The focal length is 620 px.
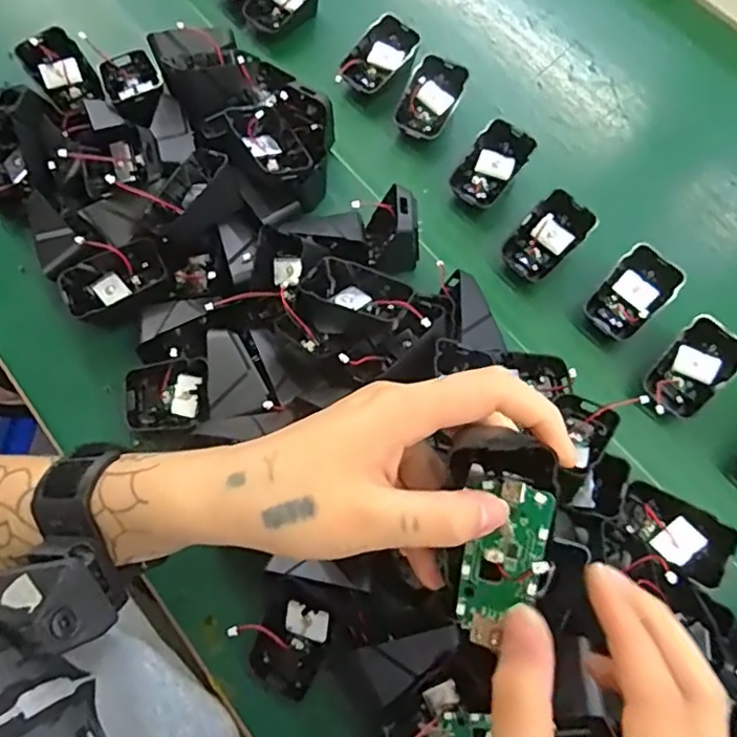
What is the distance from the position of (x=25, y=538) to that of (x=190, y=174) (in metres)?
0.265

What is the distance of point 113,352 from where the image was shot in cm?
46.1

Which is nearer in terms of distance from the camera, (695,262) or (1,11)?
(1,11)

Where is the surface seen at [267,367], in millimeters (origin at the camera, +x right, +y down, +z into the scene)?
(-67, -1, 416)

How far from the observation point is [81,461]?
0.940 feet

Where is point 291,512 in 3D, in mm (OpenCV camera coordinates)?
(-29, 54, 238)

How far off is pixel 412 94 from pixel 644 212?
319 mm

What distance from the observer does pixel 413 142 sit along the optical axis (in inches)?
21.01

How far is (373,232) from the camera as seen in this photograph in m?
0.483

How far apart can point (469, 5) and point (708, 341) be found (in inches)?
15.30

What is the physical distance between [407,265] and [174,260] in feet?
0.566

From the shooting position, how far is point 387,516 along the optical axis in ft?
0.771

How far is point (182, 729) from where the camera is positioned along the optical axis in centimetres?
35.2

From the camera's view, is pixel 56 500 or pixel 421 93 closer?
pixel 56 500

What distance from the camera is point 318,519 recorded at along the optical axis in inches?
9.33

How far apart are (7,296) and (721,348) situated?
1.712 ft

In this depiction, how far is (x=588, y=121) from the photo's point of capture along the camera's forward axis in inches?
21.52

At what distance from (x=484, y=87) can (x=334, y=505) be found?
45.2cm

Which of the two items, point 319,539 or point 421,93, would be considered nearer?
point 319,539

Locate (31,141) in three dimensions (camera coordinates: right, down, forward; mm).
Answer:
(-257, -174, 472)

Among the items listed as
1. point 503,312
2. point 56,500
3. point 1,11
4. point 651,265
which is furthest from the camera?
point 1,11

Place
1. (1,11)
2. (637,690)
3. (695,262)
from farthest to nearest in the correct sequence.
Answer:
(695,262)
(1,11)
(637,690)

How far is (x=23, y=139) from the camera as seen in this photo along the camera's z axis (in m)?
0.471
